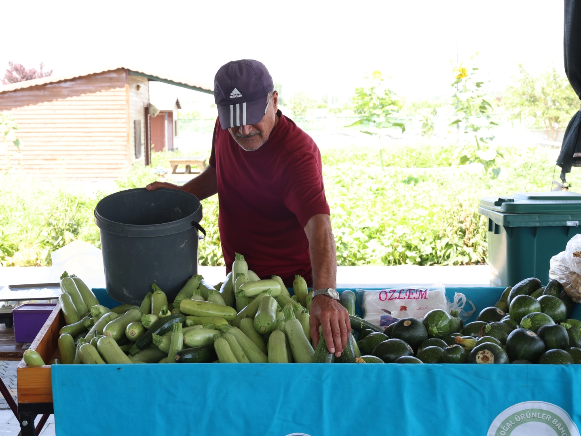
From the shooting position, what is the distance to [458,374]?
6.07ft

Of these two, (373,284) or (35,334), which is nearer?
(35,334)

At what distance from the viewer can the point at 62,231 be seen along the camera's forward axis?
8126 millimetres

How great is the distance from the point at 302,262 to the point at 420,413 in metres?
1.13

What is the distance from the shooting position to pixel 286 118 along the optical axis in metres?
2.76

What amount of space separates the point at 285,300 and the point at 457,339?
2.30ft

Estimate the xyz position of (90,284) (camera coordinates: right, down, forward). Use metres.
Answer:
(-1.45, 0.48, 4.12)

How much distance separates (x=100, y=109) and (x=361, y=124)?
7821 millimetres

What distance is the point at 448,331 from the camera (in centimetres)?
230

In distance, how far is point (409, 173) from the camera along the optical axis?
1035 cm

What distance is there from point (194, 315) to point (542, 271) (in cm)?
291

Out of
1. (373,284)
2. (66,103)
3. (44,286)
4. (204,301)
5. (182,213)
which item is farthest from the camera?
(66,103)

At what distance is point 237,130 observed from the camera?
2.45m

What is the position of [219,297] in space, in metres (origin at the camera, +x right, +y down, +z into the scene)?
(-0.29, 0.33, 2.36)

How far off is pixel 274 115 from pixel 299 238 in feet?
2.10

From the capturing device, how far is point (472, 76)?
832 centimetres

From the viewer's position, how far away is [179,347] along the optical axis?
1972 millimetres

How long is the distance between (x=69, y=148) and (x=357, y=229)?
9398mm

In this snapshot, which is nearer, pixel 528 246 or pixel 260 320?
pixel 260 320

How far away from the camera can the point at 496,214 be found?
4.29 meters

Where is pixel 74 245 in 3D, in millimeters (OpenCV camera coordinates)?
(-1705, 215, 4490)

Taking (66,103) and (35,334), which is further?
(66,103)

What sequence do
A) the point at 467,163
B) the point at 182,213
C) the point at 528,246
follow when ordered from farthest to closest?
1. the point at 467,163
2. the point at 528,246
3. the point at 182,213
